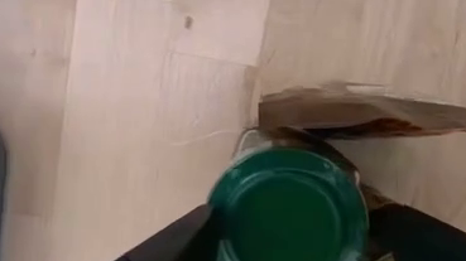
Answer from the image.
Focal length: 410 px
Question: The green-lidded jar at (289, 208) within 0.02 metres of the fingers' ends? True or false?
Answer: True.

